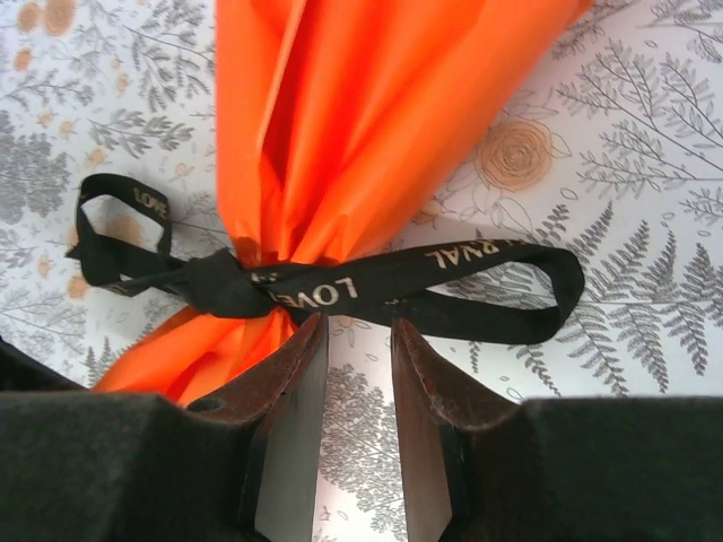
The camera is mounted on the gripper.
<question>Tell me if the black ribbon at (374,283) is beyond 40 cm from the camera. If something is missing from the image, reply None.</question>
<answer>no</answer>
